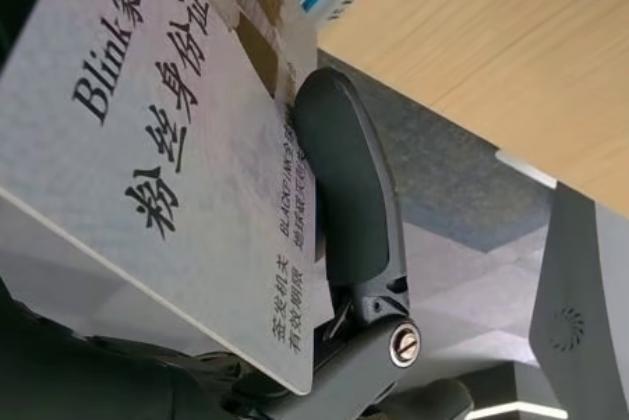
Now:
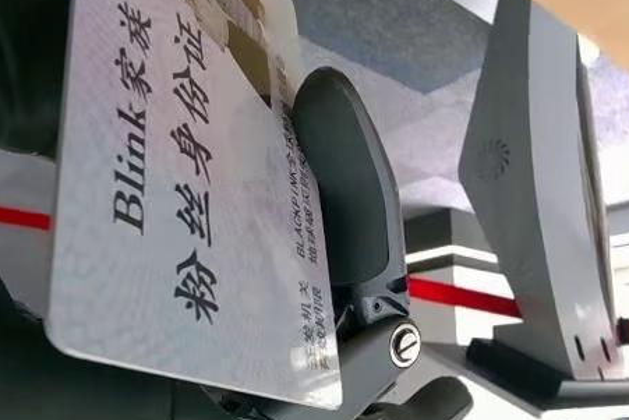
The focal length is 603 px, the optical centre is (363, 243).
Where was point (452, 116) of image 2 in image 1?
[515, 273]
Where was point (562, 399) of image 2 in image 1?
out of view
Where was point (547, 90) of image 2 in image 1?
[618, 255]
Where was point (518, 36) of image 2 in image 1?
[583, 204]
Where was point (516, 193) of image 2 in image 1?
[596, 366]
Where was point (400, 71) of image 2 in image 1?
[461, 232]
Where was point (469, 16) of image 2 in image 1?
[528, 180]
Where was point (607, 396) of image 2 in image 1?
out of view
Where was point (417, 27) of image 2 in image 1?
[477, 191]
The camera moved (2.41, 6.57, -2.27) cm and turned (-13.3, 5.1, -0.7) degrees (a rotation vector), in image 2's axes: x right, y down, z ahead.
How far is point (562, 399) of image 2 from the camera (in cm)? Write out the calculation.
Match in image 1: out of view, so can't triangulate
Depth by eye ≈ 101.0 cm
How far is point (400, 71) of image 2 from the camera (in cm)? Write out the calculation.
Match in image 1: (461, 232)
Lens distortion: small
With the camera's turn undone = (461, 232) rotated by (13.3, -5.1, 0.7) degrees = (410, 91)
Disparity in y = 91 - 71 = 20 px
Pixels from centre = 91 - 243 = -152 px
Depth = (focal length · move down - pixels from centre · move ahead) / disparity = (603 · 6.57 - (-152) · (-2.27)) / 20 = (3961.71 - 345.04) / 20 = 3616.67 / 20 = 180.8 cm
